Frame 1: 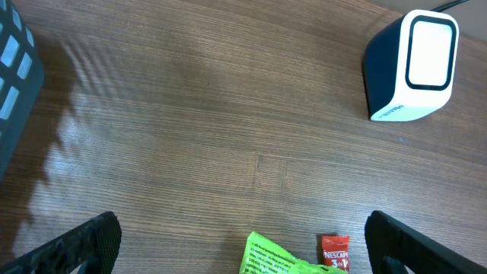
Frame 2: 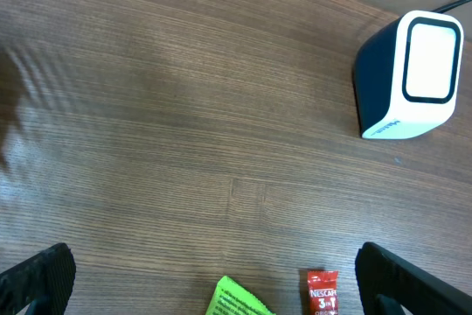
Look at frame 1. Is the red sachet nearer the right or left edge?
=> right
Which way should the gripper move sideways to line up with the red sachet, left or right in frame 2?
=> right
